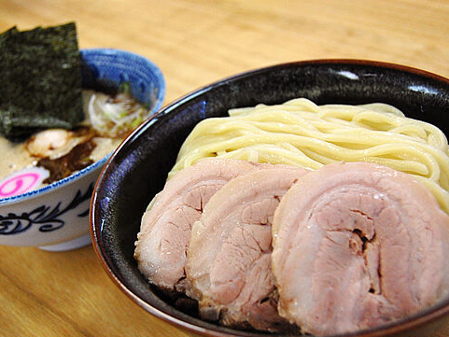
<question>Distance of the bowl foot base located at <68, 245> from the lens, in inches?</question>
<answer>Roughly 18.9in from the viewpoint.</answer>
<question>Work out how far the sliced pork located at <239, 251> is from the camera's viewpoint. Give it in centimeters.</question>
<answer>Depth: 36.7cm.</answer>
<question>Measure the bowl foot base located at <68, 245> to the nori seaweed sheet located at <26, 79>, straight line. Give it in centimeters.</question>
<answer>I get 15.3cm.</answer>
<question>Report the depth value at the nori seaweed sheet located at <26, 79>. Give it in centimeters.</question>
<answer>55.7cm from the camera.</answer>
